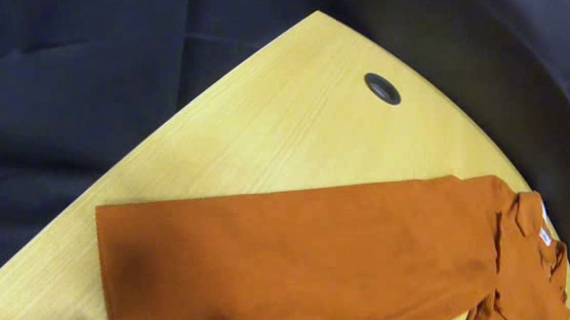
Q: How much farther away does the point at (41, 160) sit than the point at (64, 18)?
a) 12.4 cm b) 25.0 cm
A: b) 25.0 cm
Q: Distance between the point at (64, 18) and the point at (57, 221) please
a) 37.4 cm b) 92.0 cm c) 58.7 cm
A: a) 37.4 cm
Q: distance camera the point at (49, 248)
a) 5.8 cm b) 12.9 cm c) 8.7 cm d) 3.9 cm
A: b) 12.9 cm
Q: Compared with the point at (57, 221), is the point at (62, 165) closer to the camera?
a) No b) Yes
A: a) No
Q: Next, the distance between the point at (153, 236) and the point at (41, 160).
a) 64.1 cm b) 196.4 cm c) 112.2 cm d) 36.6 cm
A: a) 64.1 cm
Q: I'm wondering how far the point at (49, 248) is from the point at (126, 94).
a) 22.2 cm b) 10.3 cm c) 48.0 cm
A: c) 48.0 cm
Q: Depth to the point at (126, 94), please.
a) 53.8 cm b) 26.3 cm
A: a) 53.8 cm
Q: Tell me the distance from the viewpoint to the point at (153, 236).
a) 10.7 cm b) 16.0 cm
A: b) 16.0 cm
